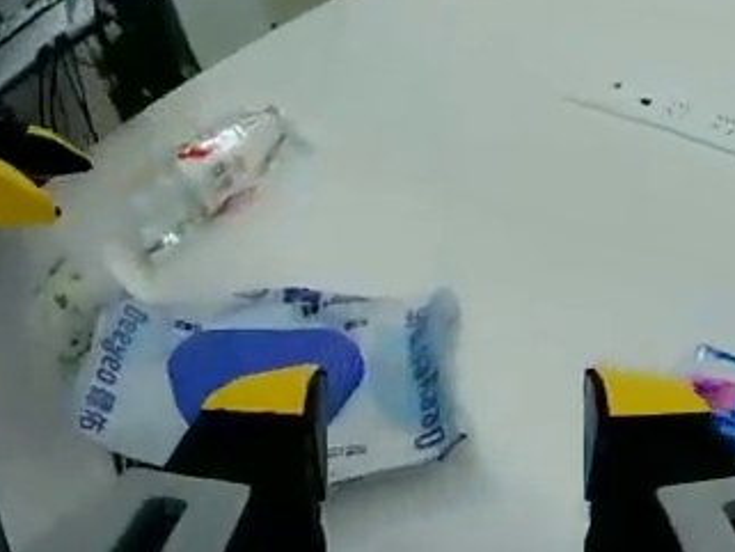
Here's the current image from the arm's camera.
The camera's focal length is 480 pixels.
Query: Estimate, in the real 3D scene, the distance from the small pale wrapper at (67, 296) to the surface at (376, 438). Use inches. Just the number.
Result: 8.9
Query: In terms of distance from the camera, does the surface at (376, 438) exceed the small pale wrapper at (67, 296)? Answer yes or no.
Result: No
Query: closer to camera: the surface at (33, 253) or the surface at (520, 225)?
Result: surface at (520, 225)
Query: does the surface at (413, 514) sit closer to the lens than the surface at (399, 227) does
Answer yes or no.
Result: Yes
Query: From this vantage point, how far off is the surface at (591, 330)? Use inches. Just the number.
Result: 9.3
Query: In this picture, how far from the camera is the surface at (149, 372)? Use inches. Just the number.
Result: 10.3
Query: what's the real distance the surface at (520, 225) to the surface at (591, 330)
Use inches. Just the number.
Result: 3.5
